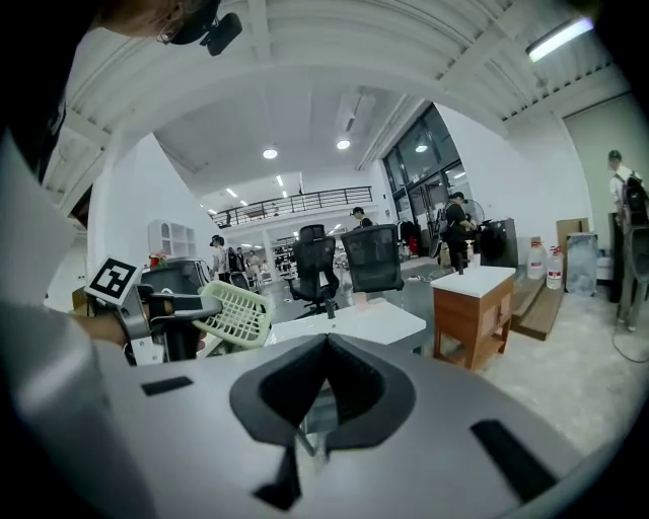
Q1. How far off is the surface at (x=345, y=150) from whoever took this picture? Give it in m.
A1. 5.93 m

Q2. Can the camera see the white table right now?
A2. yes

